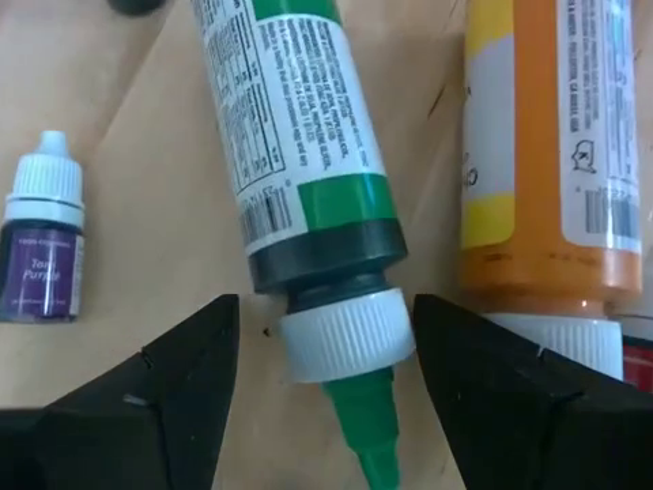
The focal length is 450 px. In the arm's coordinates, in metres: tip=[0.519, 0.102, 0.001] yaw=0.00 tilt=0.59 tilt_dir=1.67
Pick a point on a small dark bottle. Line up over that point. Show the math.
Small dark bottle: at (41, 244)
Where the gripper would land: (337, 320)
Offset right in the picture ≈ -0.069 m
Offset up in the picture ≈ 0.016 m
Picture right, in the arm's axes = (cos(yaw), sin(yaw)) = (cos(0.00), sin(0.00)) = (1.000, 0.000)
Picture up, in the arm's axes = (-sin(yaw), cos(yaw)) = (0.000, 1.000)
Move = offset right × picture right + offset up × picture up = -0.069 × (1.000, 0.000) + 0.016 × (0.000, 1.000) = (-0.069, 0.016) m
Goal = tip + move = (0.519, 0.102) + (-0.069, 0.016) = (0.450, 0.118) m
Distance to move = √((-0.069)² + 0.016²) = 0.071 m
Lined up before moving (within 0.02 m)? 0.071 ≥ 0.02, so no
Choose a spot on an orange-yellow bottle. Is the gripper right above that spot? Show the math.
Orange-yellow bottle: at (551, 237)
Where the gripper would land: (337, 320)
Offset right in the picture ≈ 0.040 m
Offset up in the picture ≈ 0.014 m
Picture right, in the arm's axes = (cos(yaw), sin(yaw)) = (cos(0.00), sin(0.00)) = (1.000, 0.000)
Picture up, in the arm's axes = (-sin(yaw), cos(yaw)) = (0.000, 1.000)
Move = offset right × picture right + offset up × picture up = 0.040 × (1.000, 0.000) + 0.014 × (0.000, 1.000) = (0.040, 0.014) m
Goal = tip + move = (0.519, 0.102) + (0.040, 0.014) = (0.559, 0.116) m
Distance to move = √(0.040² + 0.014²) = 0.042 m
Lined up (within 0.02 m)? 0.042 ≥ 0.02, so no
